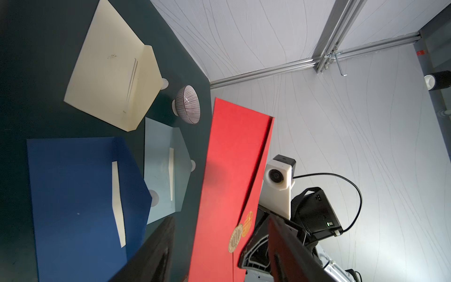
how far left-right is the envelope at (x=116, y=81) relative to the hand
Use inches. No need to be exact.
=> 8 inches to the left
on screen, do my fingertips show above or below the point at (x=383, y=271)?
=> above
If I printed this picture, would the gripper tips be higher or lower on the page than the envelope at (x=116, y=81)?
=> lower
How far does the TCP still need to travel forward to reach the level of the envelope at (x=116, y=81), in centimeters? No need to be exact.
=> approx. 25 centimeters
